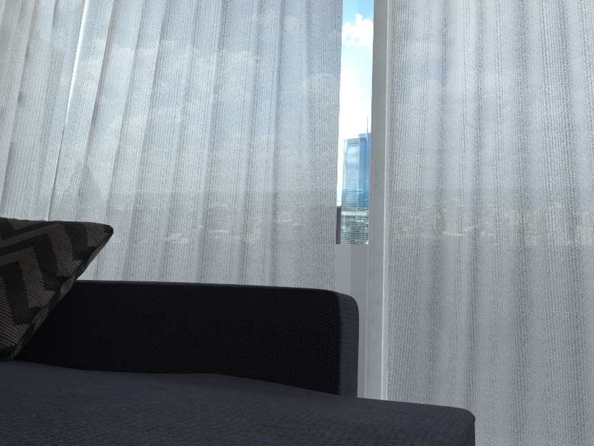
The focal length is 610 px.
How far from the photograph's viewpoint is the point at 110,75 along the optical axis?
7.61ft

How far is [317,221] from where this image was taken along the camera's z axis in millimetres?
1987

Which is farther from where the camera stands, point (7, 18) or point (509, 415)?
point (7, 18)

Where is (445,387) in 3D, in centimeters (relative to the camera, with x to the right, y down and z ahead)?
(41, 45, 174)

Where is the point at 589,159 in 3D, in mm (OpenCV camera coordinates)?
(850, -184, 1749)

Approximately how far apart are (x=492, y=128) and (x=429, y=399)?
814 mm

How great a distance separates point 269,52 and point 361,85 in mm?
359

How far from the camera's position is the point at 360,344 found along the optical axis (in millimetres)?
1981

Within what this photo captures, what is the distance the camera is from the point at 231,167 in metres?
2.14

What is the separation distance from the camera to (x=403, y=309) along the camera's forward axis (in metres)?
1.82

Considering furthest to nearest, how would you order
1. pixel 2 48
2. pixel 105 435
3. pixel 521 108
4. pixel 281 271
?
pixel 2 48 → pixel 281 271 → pixel 521 108 → pixel 105 435

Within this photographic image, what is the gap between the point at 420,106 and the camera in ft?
6.35

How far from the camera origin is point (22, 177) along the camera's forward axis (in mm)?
2399

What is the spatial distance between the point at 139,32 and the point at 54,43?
0.40 metres

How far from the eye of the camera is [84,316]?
1428 mm

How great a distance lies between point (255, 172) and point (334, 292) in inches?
35.6

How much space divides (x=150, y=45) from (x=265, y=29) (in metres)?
0.50

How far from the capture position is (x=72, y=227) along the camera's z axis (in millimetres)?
1449

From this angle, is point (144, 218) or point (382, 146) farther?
point (144, 218)

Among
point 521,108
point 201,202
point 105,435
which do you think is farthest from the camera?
point 201,202

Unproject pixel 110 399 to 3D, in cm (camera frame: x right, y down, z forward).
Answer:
(-22, 21, 75)

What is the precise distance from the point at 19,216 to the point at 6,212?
0.15 ft

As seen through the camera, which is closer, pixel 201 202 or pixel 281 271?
pixel 281 271
